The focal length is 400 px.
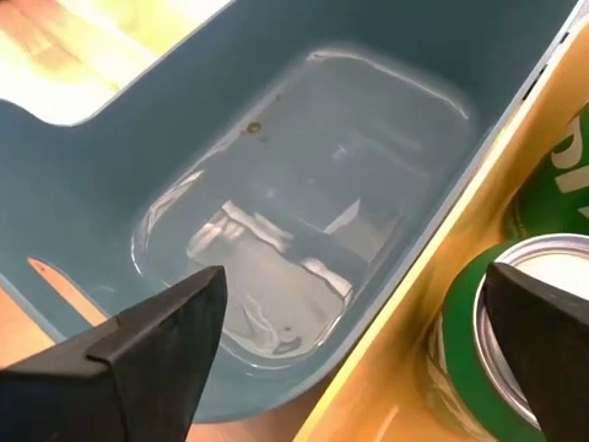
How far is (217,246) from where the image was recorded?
26.2 cm

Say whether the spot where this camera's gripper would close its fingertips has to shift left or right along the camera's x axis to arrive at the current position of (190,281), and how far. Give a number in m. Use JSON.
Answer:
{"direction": "left", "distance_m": 0.043}

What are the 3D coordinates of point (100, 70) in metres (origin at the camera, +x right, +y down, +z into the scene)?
(-0.167, -0.130, 0.352)

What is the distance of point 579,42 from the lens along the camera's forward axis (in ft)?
0.51

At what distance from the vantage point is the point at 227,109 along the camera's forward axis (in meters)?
0.29

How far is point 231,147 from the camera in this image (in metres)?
0.29

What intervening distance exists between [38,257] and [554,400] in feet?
0.62

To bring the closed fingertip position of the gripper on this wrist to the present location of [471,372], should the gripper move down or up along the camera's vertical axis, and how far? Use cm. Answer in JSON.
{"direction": "down", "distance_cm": 2.5}

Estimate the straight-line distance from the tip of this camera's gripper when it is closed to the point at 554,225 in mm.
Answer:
133

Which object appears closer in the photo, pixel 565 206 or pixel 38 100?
pixel 565 206

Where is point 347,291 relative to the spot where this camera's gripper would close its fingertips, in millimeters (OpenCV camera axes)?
(14, 24, 129)

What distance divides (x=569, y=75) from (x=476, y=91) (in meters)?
0.11

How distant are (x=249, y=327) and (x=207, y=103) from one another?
15.1 cm

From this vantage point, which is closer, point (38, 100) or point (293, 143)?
point (293, 143)

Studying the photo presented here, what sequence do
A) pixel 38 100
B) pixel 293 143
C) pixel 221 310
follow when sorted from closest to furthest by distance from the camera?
pixel 221 310, pixel 293 143, pixel 38 100

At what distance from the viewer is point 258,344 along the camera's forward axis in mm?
231

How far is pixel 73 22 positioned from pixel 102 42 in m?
0.05

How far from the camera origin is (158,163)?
26.7 cm

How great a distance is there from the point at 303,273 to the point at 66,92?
0.857 ft

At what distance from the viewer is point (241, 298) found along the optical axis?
0.24 metres

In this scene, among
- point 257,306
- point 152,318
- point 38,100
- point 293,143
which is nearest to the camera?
point 152,318

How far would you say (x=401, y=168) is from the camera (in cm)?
26.9

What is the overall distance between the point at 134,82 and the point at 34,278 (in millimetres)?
124

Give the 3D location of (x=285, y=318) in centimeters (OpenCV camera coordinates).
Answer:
(-0.5, 5.8, 23.6)

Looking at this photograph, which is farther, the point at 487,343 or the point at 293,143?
the point at 293,143

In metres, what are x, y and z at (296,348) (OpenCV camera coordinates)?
(0.002, 0.073, 0.227)

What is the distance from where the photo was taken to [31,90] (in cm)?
35.1
